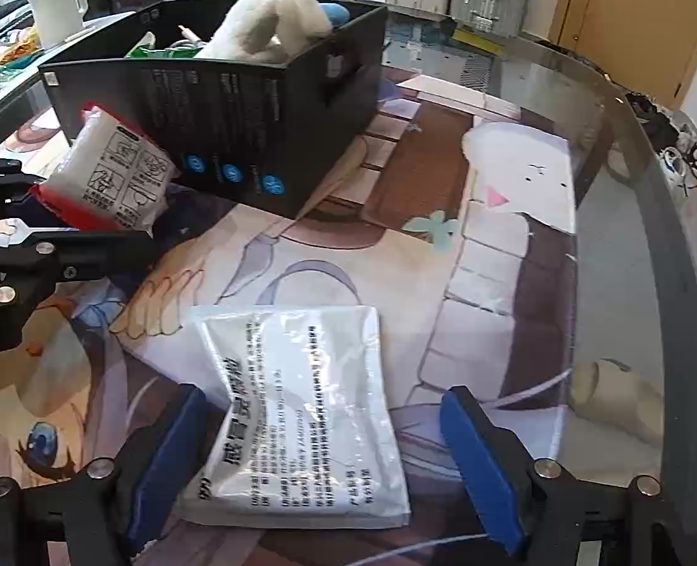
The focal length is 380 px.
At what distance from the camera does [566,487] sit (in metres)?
0.06

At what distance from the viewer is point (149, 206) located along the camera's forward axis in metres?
0.14

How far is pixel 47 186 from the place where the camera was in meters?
0.11

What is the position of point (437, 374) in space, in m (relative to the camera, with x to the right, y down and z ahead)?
(0.032, 0.033, 0.133)

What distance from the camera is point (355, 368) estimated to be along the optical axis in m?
0.12

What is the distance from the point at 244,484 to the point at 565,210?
0.21 metres

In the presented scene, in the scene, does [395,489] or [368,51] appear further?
[368,51]

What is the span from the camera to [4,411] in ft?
0.34

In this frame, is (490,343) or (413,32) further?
(413,32)

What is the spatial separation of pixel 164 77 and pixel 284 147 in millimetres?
61

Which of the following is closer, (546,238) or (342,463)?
(342,463)

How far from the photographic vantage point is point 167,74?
0.416ft

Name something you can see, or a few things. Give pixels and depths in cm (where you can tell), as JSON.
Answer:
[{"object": "flat white medicine pouch", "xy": [300, 412], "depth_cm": 11.3}, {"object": "white kettle", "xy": [57, 10]}, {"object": "glass table", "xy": [636, 213]}]

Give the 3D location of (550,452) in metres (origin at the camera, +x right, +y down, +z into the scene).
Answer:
(0.075, 0.061, 0.116)

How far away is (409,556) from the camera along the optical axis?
0.10 meters

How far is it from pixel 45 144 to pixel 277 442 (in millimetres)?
286

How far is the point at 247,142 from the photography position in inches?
5.66

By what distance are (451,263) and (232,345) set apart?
0.10m
